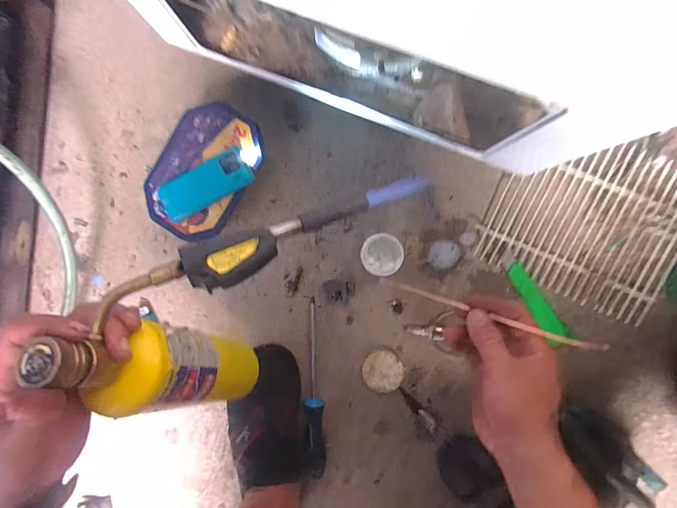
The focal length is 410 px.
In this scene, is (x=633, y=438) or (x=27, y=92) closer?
(x=27, y=92)

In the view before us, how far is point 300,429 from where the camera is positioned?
561 mm

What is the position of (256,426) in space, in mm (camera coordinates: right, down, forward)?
(-112, 230, 542)

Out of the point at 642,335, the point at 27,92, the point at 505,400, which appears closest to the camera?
the point at 505,400

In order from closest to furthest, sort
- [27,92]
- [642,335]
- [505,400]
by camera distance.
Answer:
1. [505,400]
2. [27,92]
3. [642,335]

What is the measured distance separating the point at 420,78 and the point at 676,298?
45.3cm

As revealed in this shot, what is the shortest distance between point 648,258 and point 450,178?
0.27 meters

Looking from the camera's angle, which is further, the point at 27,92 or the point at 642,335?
the point at 642,335

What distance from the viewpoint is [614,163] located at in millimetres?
568

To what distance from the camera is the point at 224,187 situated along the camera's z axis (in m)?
0.52

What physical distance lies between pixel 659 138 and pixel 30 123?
2.824ft

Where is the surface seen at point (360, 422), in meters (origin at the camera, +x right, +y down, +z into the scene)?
(0.029, 0.242, 0.603)

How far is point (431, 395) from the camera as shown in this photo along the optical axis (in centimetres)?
60.0

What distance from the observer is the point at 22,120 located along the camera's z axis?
52.9 cm

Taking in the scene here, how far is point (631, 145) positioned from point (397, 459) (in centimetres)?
52.4

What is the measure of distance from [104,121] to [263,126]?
0.24 meters

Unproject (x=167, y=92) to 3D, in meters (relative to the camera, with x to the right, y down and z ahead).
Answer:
(-0.261, -0.245, 0.591)

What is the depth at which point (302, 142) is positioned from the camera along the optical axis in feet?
1.95

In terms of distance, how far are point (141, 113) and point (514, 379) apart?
59.6cm

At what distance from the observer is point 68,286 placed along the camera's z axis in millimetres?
524

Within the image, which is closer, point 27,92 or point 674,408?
point 27,92

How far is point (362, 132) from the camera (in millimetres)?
586

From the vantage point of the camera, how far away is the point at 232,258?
0.28m
